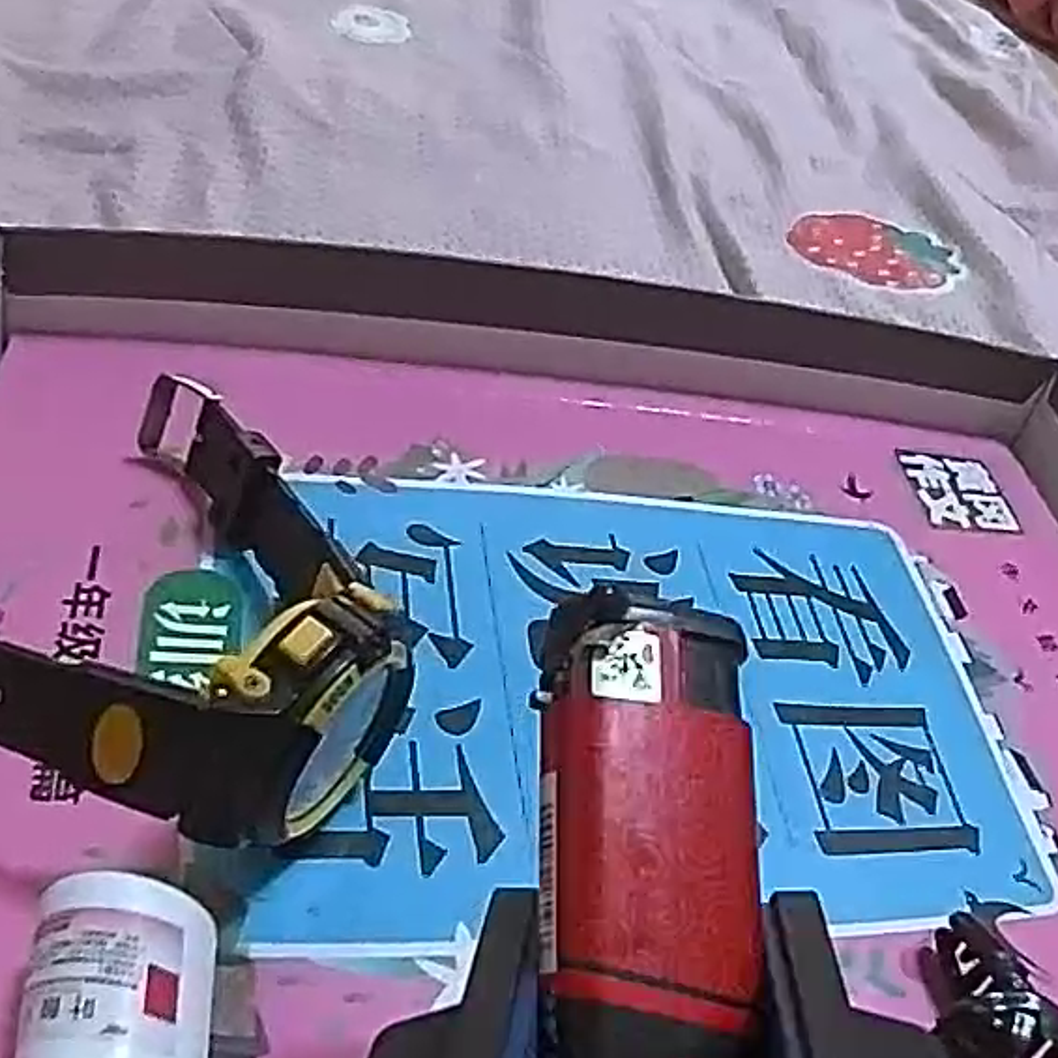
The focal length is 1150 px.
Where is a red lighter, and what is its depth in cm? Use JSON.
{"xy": [658, 952], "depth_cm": 10.4}
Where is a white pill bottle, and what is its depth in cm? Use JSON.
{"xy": [105, 1036], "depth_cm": 12.6}
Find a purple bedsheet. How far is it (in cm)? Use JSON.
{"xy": [302, 72], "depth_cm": 38.6}
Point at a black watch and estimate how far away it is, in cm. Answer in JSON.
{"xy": [227, 671], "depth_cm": 15.1}
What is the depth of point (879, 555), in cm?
28.6
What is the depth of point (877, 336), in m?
0.32
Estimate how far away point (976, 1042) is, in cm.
18.2
